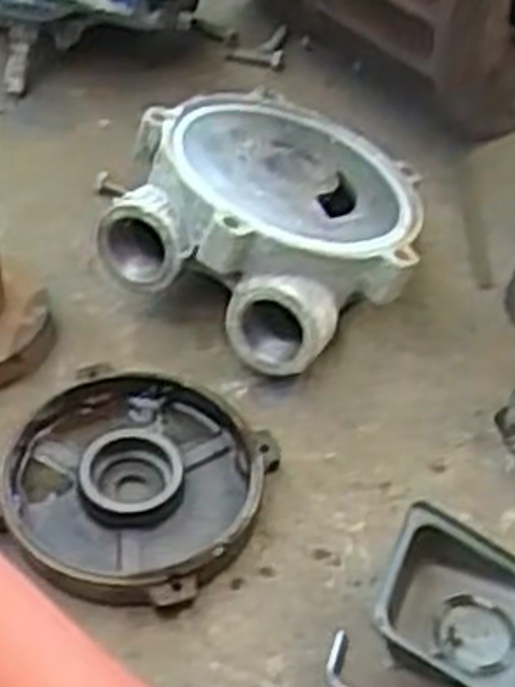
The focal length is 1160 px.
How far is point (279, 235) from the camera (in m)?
0.793
